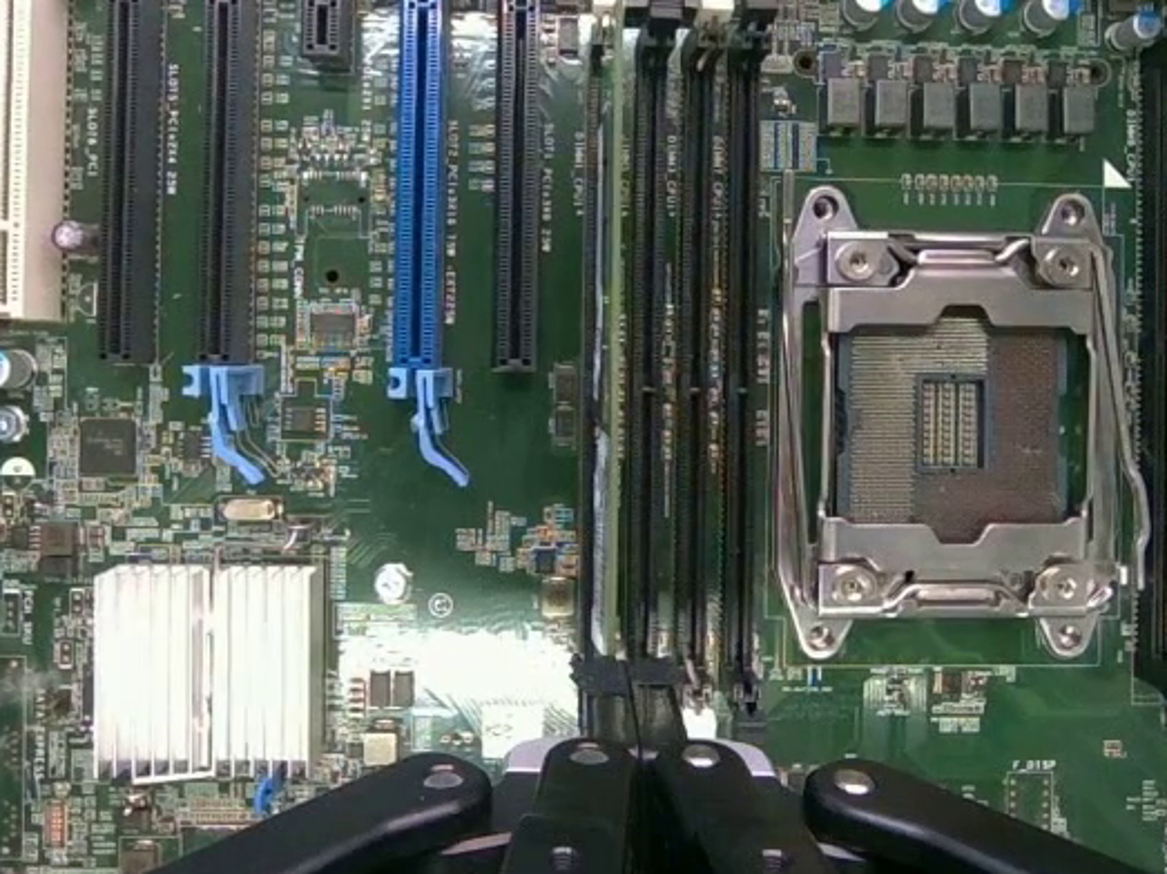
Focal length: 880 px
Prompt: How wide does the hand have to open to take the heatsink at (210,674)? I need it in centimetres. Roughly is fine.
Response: Something like 5 cm.

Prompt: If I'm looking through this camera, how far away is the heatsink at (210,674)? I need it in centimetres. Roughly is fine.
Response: About 18 cm.

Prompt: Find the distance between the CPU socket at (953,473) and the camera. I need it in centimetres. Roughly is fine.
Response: Close to 19 cm.

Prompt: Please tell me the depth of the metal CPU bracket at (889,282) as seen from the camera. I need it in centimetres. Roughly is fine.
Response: It's 19 cm away.

